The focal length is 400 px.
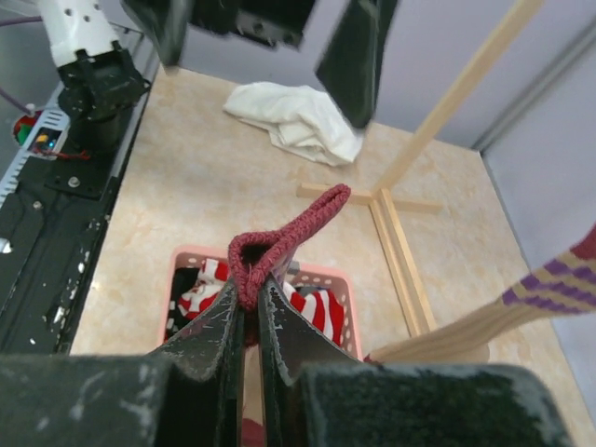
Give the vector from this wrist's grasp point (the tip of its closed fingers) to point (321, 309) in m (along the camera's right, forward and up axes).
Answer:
(0.039, 0.259, -0.065)

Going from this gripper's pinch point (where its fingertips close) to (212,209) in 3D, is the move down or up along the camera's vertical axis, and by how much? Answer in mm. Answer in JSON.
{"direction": "up", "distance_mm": 41}

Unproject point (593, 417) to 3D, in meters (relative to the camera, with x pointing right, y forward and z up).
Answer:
(0.426, 0.612, -0.281)

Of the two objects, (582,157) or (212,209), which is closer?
(212,209)

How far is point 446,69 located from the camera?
0.822 m

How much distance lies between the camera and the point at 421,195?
30.17 inches

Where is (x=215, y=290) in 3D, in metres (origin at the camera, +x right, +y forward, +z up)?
(-0.088, 0.419, -0.070)

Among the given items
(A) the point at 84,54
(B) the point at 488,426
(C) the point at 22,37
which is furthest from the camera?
(C) the point at 22,37

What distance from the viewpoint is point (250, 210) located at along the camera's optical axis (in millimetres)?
595

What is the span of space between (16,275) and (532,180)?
88.4cm

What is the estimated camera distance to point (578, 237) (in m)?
0.718

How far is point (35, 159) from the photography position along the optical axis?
0.500 meters

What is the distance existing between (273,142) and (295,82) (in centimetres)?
21.0

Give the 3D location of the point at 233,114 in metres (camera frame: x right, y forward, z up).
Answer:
(-0.114, 0.696, 0.191)

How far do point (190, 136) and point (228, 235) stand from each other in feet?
0.630

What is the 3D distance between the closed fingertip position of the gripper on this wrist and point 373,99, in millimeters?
106

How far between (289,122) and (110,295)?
1.307 ft

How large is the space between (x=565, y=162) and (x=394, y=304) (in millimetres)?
453

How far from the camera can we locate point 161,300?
1.530ft

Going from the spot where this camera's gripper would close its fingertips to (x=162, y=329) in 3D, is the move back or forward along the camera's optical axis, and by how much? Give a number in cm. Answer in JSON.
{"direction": "forward", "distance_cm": 21.6}

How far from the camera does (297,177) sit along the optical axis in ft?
2.209

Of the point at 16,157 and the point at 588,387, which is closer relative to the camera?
the point at 16,157

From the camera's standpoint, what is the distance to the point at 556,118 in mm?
812

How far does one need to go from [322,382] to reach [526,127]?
98.2 cm

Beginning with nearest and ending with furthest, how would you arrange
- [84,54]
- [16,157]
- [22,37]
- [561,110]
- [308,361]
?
[308,361] → [84,54] → [16,157] → [22,37] → [561,110]

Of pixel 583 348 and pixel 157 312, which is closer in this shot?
pixel 157 312

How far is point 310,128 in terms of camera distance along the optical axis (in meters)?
0.677
